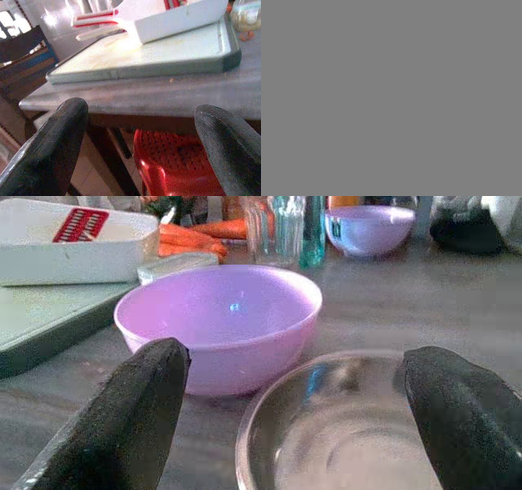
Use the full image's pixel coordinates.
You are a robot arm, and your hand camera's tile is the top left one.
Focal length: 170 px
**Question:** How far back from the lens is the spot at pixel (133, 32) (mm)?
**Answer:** Around 320 millimeters

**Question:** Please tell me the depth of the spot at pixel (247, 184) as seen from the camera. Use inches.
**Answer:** Around 2.4 inches

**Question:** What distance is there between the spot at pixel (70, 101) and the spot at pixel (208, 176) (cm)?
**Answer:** Around 36.2 centimeters

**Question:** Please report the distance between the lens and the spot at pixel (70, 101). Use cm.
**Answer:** Around 9.1 centimeters

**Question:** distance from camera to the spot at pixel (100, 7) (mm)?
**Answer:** Around 798 millimeters

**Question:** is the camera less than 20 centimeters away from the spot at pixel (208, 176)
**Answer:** No

